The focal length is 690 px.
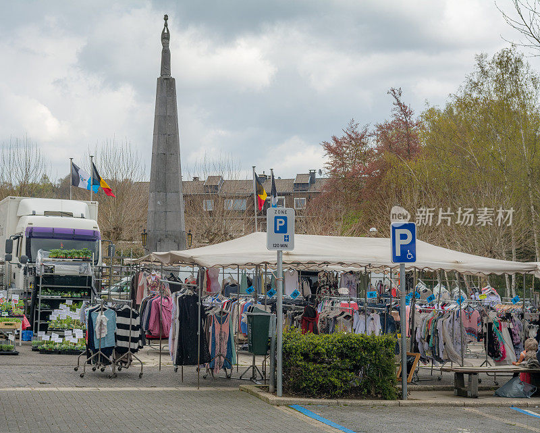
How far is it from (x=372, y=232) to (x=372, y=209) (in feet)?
35.6

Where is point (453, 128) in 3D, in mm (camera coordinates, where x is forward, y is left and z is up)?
(33656, -8956, 4289)

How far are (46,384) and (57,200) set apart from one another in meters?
12.0

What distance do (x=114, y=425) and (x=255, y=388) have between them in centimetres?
325

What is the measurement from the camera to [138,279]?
1838 cm

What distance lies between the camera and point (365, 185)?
47719 millimetres

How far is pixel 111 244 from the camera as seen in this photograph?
21.4 meters

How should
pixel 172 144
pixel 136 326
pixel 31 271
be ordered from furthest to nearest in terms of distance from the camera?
pixel 172 144
pixel 31 271
pixel 136 326

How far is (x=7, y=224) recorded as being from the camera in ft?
71.3

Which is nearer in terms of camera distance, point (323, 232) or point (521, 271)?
point (521, 271)

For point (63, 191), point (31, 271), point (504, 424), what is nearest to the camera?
point (504, 424)

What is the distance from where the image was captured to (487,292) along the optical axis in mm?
22500

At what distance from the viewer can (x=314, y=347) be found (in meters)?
10.5

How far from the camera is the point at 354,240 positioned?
13227 millimetres

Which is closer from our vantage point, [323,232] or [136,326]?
[136,326]

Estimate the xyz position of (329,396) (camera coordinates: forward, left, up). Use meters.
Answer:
(10.52, -0.91, -2.75)

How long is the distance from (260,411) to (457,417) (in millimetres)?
2794

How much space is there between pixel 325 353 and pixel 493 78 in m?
24.9

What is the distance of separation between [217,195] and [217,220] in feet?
8.38

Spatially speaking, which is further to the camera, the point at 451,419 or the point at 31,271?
the point at 31,271

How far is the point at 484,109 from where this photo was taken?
104 feet

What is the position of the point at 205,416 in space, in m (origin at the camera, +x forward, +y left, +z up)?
(8.98, 0.84, -2.61)

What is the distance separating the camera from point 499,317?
13852mm
